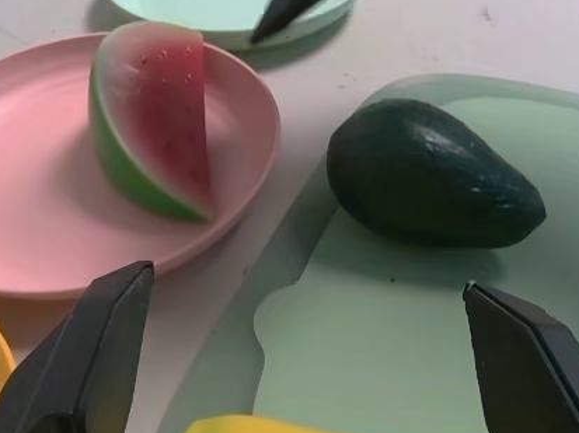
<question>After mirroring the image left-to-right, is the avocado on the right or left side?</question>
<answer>left</answer>
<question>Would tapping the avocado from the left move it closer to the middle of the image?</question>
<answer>no</answer>
